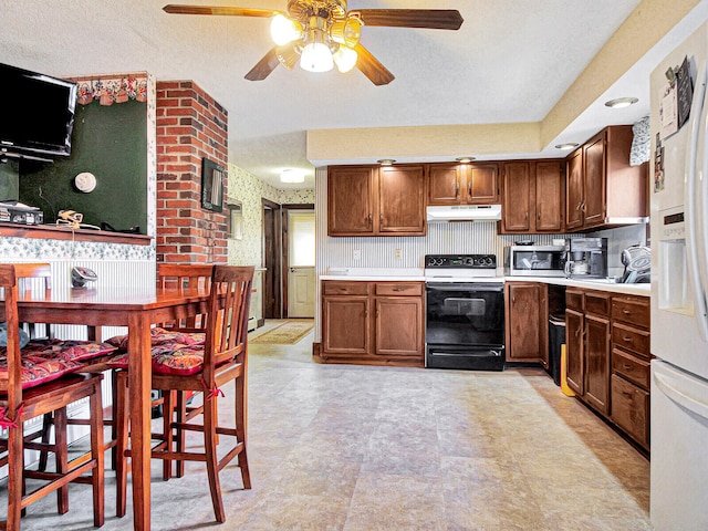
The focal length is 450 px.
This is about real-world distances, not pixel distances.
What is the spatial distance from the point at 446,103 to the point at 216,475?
324 cm

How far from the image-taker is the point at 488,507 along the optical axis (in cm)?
181

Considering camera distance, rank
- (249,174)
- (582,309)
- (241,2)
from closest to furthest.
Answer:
1. (241,2)
2. (582,309)
3. (249,174)

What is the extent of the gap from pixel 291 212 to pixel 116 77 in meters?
4.94

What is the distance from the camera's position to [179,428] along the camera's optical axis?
200 cm

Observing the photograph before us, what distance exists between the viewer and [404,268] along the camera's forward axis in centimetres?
497

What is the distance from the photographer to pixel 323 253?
504 cm

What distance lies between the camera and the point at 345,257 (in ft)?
16.5

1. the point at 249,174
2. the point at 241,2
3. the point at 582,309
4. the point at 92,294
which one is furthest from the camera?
the point at 249,174

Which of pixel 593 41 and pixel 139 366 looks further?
pixel 593 41

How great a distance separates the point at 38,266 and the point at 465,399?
2.73m

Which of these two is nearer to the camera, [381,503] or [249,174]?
[381,503]

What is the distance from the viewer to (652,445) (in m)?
1.66

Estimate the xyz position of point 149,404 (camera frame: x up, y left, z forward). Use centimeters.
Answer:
(-48, 70, 154)

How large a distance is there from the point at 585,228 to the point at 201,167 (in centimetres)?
326

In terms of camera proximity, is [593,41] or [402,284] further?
[402,284]

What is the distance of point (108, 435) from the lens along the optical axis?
260 centimetres

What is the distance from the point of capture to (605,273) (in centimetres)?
404

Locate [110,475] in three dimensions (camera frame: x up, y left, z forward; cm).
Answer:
(-97, 113, 209)

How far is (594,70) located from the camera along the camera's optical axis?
2.92 m

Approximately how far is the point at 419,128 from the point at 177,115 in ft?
7.35

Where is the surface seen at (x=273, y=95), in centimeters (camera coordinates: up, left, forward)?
(136, 64, 361)

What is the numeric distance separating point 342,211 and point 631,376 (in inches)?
123
